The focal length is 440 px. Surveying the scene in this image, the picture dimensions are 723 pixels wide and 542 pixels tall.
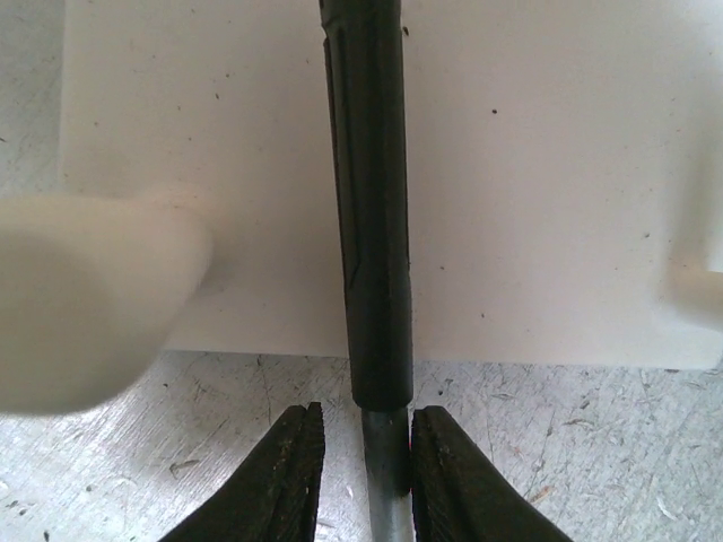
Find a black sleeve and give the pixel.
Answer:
[372, 203]

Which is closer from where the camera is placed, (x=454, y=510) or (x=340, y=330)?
(x=454, y=510)

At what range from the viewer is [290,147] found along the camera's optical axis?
86mm

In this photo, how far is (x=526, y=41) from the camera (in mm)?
91

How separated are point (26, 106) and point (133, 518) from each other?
0.292ft

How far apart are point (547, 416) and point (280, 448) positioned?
0.084 m

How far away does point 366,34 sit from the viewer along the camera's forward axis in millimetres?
70

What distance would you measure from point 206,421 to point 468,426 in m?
0.067

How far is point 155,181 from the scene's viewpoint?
0.269 ft

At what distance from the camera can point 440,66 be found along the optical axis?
0.087m

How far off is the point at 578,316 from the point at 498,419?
1.40 inches

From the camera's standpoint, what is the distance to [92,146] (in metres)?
0.081

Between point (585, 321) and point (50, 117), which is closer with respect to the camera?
point (50, 117)

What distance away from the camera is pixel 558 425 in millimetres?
126

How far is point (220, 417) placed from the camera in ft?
0.329

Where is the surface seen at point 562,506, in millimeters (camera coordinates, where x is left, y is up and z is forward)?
(-58, -69, 131)

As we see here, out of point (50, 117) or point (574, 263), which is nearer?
point (50, 117)

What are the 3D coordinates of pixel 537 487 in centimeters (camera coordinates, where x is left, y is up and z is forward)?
(-4.9, -6.1, 12.7)
